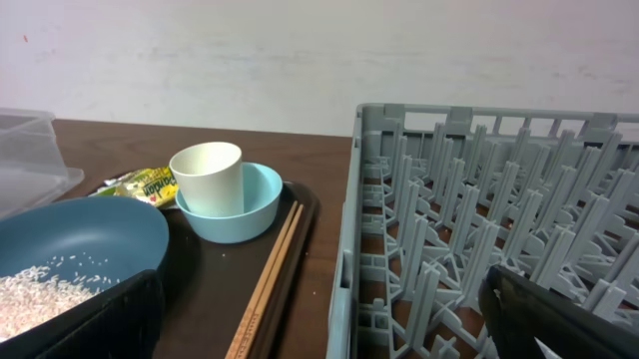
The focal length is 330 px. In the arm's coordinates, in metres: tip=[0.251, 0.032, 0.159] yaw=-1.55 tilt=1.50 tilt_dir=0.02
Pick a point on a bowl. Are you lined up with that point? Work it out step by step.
Bowl: pixel (236, 228)
Going straight down, the gripper lands: below the image
Gap right in the image ≈ -0.088 m
Gap up in the image ≈ 0.205 m
Image right, in the arm's axes = (cos(yaw), sin(yaw)) = (cos(-1.55), sin(-1.55)) = (0.021, -1.000)
Image up, in the arm's axes = (-sin(yaw), cos(yaw)) = (1.000, 0.021)
Move = gap right × image right + gap up × image up = -0.088 × (0.021, -1.000) + 0.205 × (1.000, 0.021) = (0.203, 0.092) m
New position = tip + move = (0.251, 0.032) + (0.203, 0.092) = (0.454, 0.124) m
Length of the move = √(0.203² + 0.092²) = 0.223 m
Lined up (within 0.02 m)? 0.223 ≥ 0.02, so no
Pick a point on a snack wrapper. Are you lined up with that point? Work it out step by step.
Snack wrapper: pixel (147, 184)
Going straight down, the gripper lands: below the image
Gap right in the image ≈ -0.208 m
Gap up in the image ≈ 0.270 m
Image right, in the arm's axes = (cos(yaw), sin(yaw)) = (cos(-1.55), sin(-1.55)) = (0.021, -1.000)
Image up, in the arm's axes = (-sin(yaw), cos(yaw)) = (1.000, 0.021)
Move = gap right × image right + gap up × image up = -0.208 × (0.021, -1.000) + 0.270 × (1.000, 0.021) = (0.266, 0.214) m
New position = tip + move = (0.251, 0.032) + (0.266, 0.214) = (0.517, 0.246) m
Length of the move = √(0.266² + 0.214²) = 0.341 m
Lined up (within 0.02 m)? 0.341 ≥ 0.02, so no
